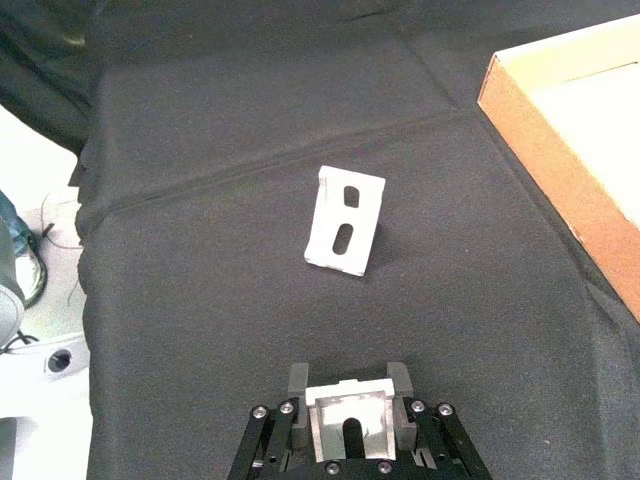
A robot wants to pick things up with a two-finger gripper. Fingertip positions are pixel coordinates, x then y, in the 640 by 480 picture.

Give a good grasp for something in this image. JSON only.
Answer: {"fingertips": [[296, 211], [397, 232]]}

